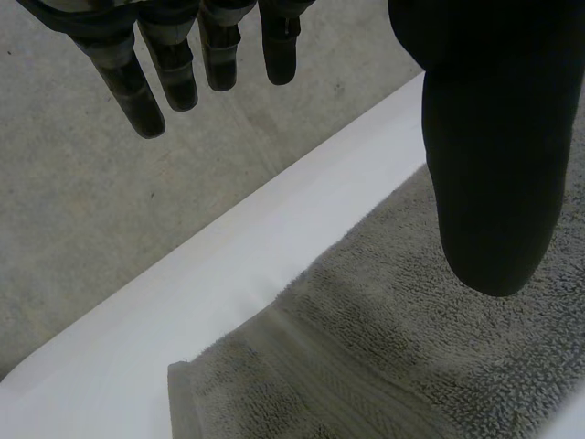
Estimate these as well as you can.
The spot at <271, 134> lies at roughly six hundred eighty-five millimetres from the camera.
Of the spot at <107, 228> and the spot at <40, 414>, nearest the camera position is the spot at <40, 414>.
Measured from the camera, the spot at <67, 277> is five hundred eighty millimetres away.
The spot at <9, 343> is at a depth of five hundred sixty-one millimetres.
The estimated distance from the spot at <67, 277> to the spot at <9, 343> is one hundred twenty-nine millimetres.
